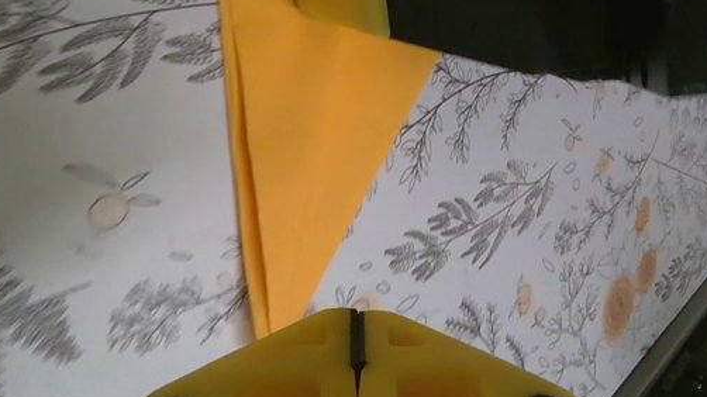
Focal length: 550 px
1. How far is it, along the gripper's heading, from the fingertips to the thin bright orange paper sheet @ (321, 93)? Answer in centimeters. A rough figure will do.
8 centimetres
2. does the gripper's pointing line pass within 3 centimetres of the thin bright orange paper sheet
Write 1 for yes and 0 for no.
1
